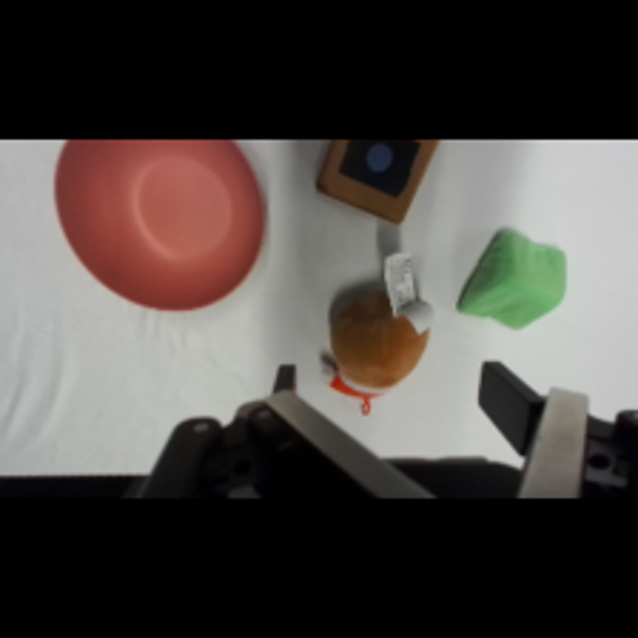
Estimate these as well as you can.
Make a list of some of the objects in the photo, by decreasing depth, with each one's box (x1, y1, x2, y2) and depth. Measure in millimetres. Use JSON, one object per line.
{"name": "red bowl", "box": [57, 140, 265, 310], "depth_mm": 344}
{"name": "green block", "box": [459, 231, 567, 330], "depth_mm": 323}
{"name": "brown wooden box", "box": [316, 140, 439, 225], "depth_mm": 304}

